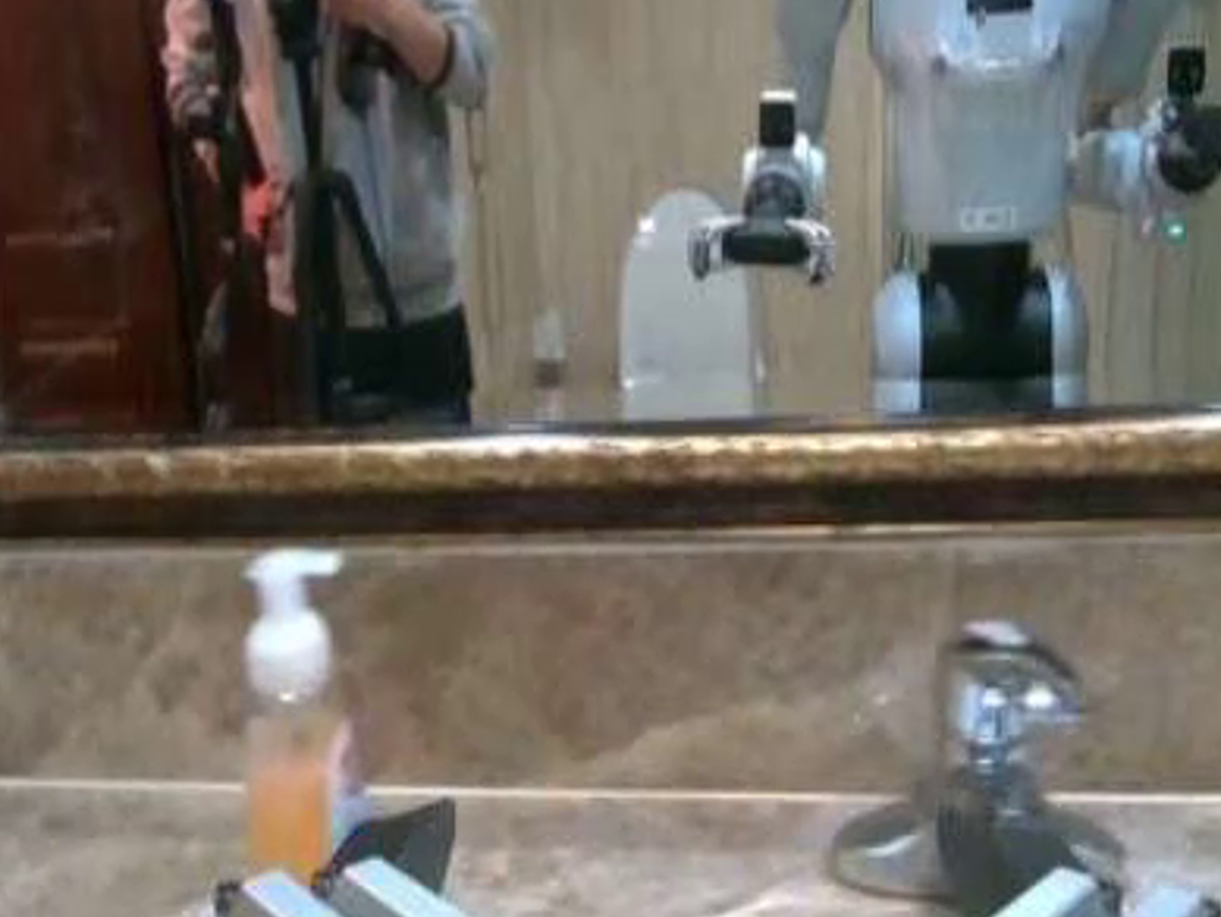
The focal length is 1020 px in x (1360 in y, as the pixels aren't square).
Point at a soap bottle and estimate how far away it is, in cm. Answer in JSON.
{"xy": [302, 783], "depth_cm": 45.0}
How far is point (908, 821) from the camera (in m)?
0.463
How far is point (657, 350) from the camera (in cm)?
221.4
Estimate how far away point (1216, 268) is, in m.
2.122
